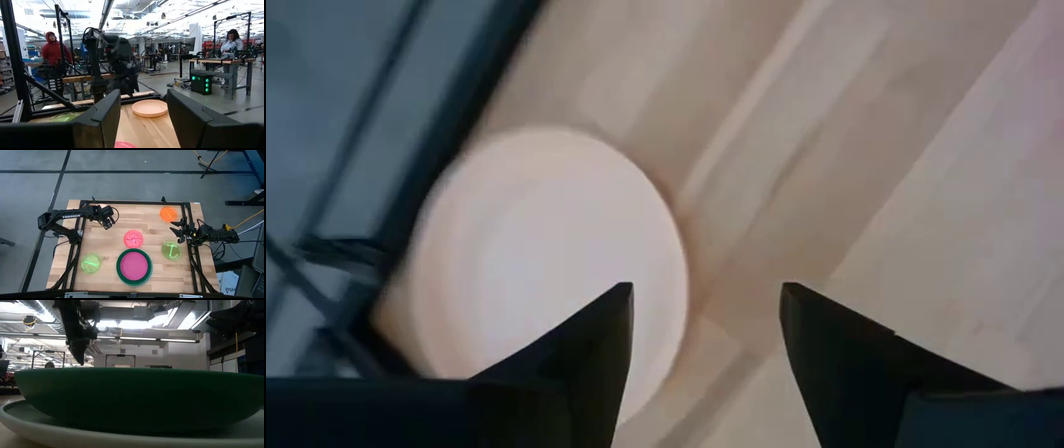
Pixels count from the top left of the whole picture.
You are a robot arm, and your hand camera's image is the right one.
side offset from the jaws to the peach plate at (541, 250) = left: 94 mm
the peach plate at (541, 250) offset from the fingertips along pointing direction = 149 mm
